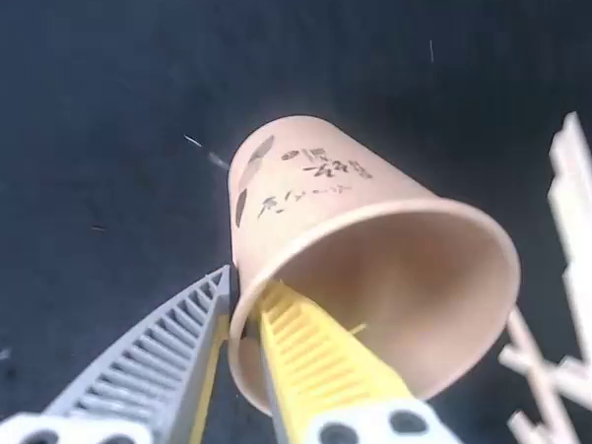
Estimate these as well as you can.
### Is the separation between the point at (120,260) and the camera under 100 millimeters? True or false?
False.

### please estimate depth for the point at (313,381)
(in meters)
About 0.091 meters.

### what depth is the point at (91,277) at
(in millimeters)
About 286 millimeters.

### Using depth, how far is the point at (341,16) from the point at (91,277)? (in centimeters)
About 22.1 centimeters.

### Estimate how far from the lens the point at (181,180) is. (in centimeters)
About 27.2 centimeters.

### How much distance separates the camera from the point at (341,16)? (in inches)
About 9.9 inches.

